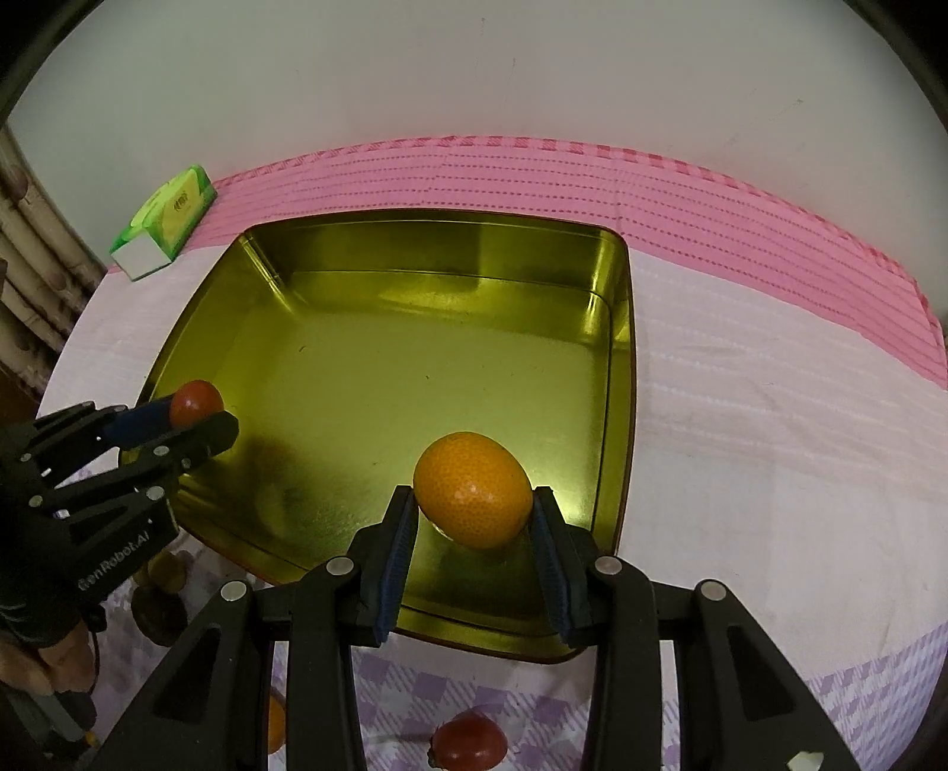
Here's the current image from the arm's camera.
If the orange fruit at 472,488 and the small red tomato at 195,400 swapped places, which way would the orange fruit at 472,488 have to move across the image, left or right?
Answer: left
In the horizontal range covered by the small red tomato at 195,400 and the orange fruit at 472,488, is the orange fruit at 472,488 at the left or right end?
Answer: right
